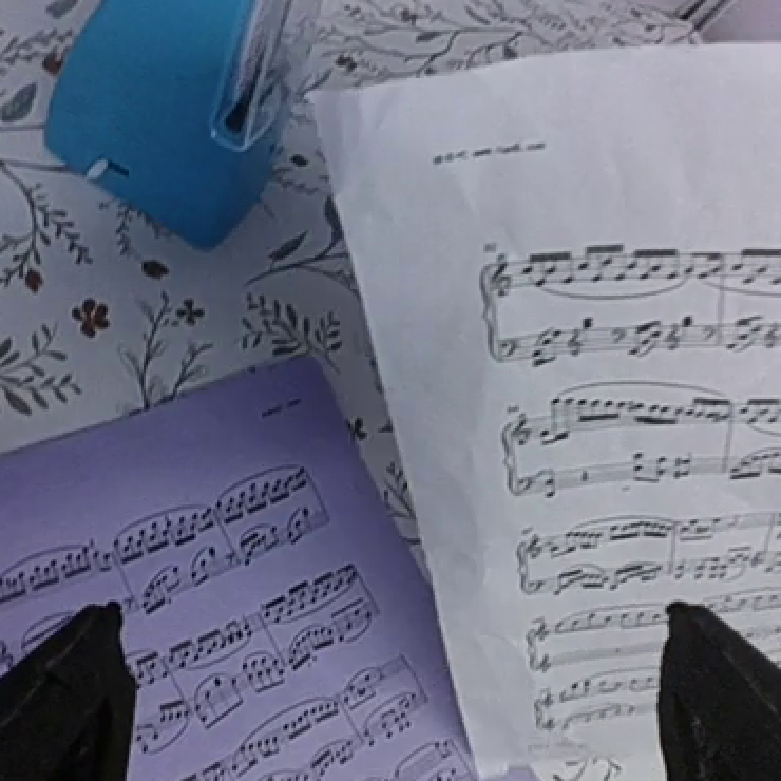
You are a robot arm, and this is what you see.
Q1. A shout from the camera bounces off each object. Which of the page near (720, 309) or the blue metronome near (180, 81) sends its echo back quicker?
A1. the page

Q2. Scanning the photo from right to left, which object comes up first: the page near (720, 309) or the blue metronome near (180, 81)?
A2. the page

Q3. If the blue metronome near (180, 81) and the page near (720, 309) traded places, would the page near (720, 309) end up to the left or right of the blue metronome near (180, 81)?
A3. left

